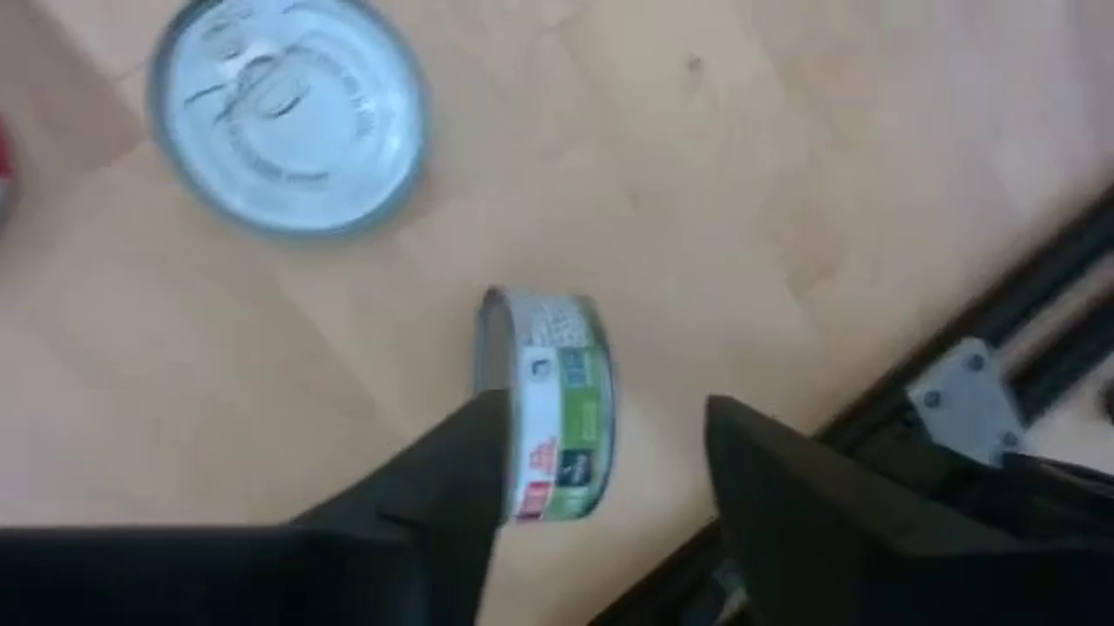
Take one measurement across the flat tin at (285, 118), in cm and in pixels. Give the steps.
Actual span: about 8.6 cm
Edge pixels: (150, 118), (425, 118)
Span in pixels = 425 - 150 = 275 px
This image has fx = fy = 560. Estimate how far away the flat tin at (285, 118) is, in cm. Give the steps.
Depth = focal length * actual span / span in pixels = 560 * 8.6 / 275 = 17.5 cm
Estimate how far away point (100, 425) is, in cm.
21.1
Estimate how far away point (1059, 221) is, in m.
0.32
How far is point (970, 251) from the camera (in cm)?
30.7
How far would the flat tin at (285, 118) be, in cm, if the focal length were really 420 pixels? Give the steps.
Depth = focal length * actual span / span in pixels = 420 * 8.6 / 275 = 13.1 cm
